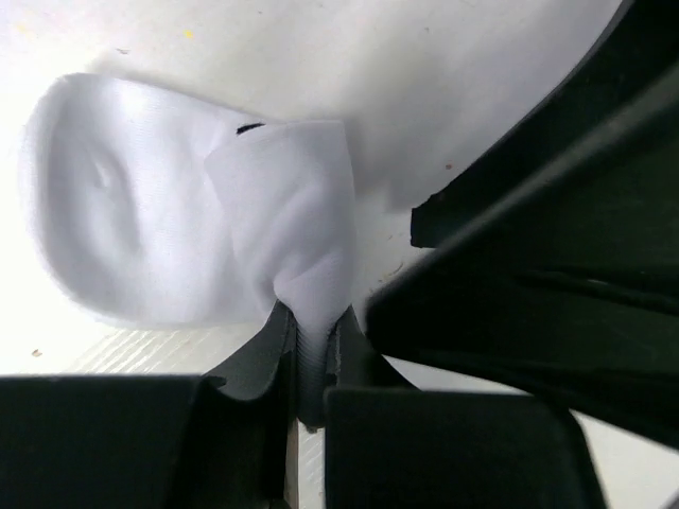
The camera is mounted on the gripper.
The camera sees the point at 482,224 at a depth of 7.4 centimetres.
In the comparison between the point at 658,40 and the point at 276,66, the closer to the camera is the point at 658,40.
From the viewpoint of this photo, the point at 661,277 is 6.4 centimetres away.
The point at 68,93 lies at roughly 13.8 centimetres from the camera.
